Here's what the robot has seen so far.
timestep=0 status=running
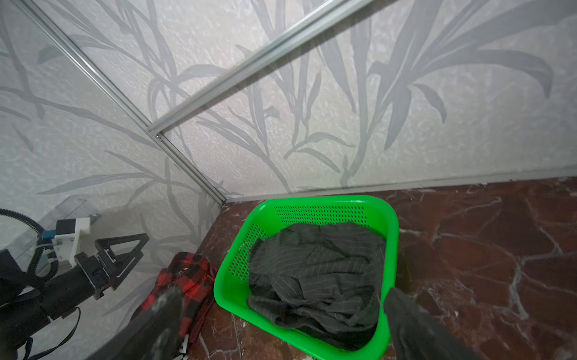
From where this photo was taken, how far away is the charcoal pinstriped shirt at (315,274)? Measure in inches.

about 15.9 inches

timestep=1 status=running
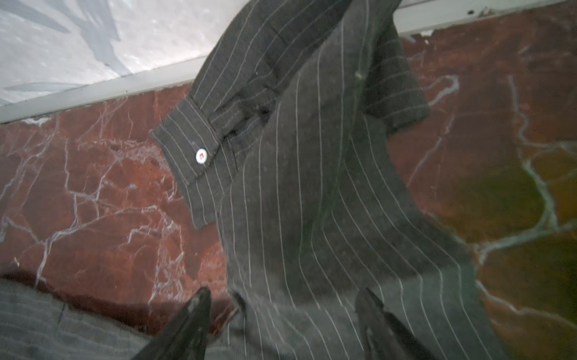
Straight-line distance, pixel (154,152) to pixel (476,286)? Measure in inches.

about 10.7 inches

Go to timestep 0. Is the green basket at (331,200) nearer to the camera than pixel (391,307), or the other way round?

pixel (391,307)

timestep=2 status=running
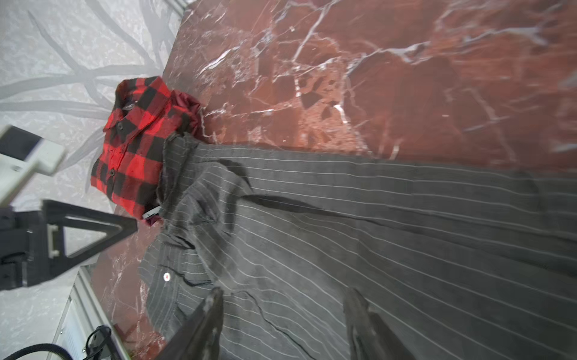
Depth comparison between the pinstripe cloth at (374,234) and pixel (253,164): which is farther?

pixel (253,164)

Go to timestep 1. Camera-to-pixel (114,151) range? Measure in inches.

about 8.2 inches

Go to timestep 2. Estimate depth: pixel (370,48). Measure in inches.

about 9.1 inches

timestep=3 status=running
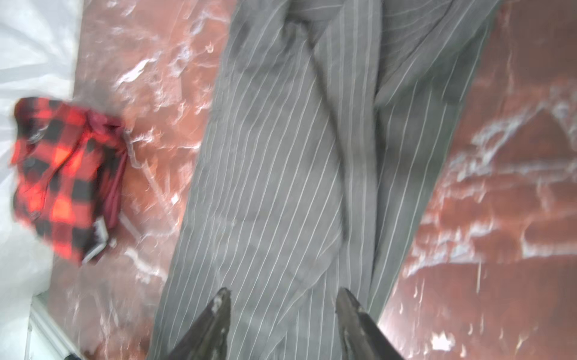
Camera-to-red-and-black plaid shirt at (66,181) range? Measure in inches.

about 12.5 inches

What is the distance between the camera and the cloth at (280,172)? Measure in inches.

about 7.6 inches

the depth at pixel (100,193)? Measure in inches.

about 13.1 inches

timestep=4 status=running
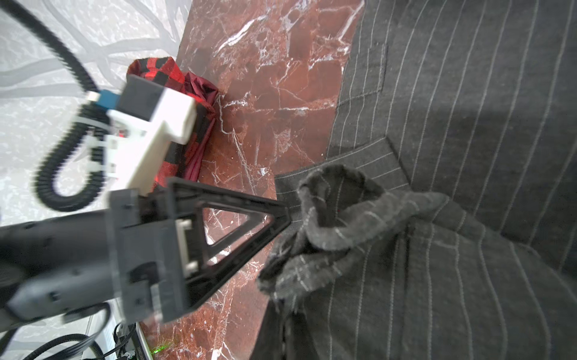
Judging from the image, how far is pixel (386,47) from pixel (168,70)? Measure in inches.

about 11.8 inches

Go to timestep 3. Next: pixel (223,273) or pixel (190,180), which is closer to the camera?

pixel (223,273)

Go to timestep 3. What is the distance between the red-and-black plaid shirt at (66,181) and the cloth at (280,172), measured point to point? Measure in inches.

about 14.1 inches

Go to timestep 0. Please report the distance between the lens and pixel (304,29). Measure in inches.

about 13.7 inches

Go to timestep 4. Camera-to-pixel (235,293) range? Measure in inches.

about 9.7 inches

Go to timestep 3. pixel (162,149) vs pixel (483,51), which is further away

pixel (162,149)

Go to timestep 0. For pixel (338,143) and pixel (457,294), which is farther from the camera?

pixel (338,143)

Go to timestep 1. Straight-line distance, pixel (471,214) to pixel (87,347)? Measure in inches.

about 13.4 inches

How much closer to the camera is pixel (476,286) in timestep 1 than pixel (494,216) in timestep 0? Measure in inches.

8.9 inches

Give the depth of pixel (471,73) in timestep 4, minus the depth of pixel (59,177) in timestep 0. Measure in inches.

-18.2 inches

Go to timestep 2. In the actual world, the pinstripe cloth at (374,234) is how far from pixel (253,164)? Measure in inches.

about 6.3 inches

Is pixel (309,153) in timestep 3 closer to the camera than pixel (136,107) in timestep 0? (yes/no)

yes

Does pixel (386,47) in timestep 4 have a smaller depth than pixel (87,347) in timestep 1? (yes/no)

yes

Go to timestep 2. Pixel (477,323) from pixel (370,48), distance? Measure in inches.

about 9.7 inches

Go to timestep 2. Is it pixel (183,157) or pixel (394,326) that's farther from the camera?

pixel (183,157)

